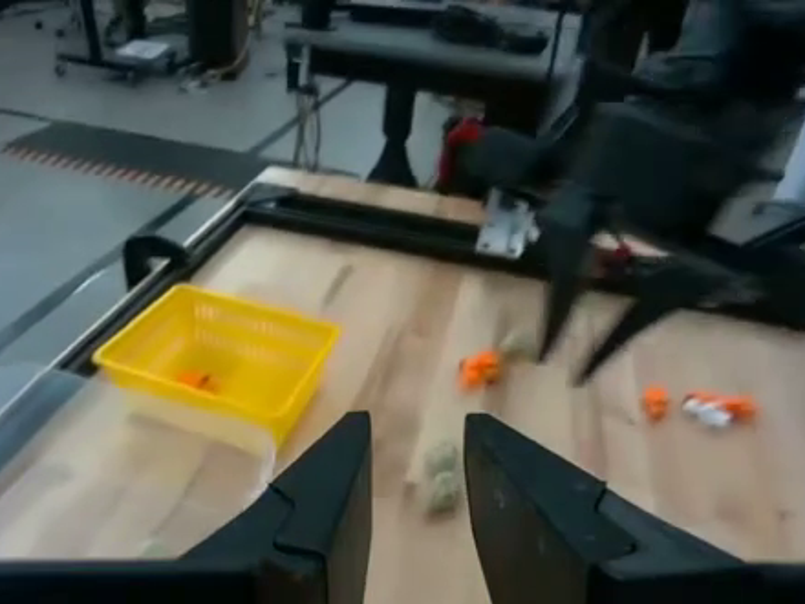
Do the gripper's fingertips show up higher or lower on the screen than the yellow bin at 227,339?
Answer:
lower
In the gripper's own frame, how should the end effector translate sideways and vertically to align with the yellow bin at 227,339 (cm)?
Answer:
left: 13.0 centimeters and down: 12.2 centimeters
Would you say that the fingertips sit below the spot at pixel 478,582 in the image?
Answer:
no
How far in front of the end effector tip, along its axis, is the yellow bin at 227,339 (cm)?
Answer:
~38.2 centimeters
